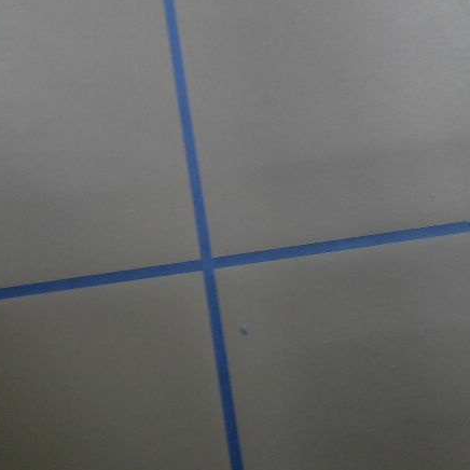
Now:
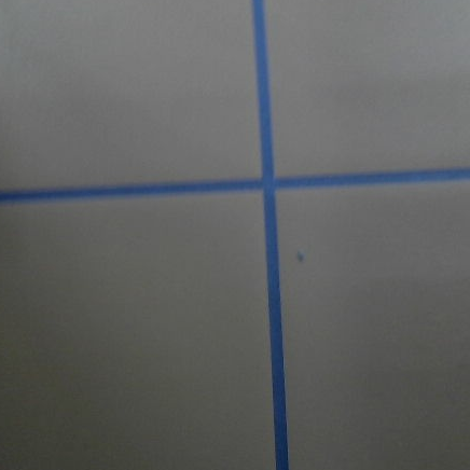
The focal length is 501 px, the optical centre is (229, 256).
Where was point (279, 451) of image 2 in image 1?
out of view
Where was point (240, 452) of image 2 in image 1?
out of view
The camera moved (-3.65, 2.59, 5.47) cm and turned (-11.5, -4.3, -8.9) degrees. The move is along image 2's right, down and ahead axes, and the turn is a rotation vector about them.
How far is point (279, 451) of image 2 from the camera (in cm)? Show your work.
In image 1: out of view, so can't triangulate
Depth by eye ≈ 37.9 cm
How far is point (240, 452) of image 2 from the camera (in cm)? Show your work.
In image 1: out of view, so can't triangulate
Depth by eye ≈ 38.1 cm
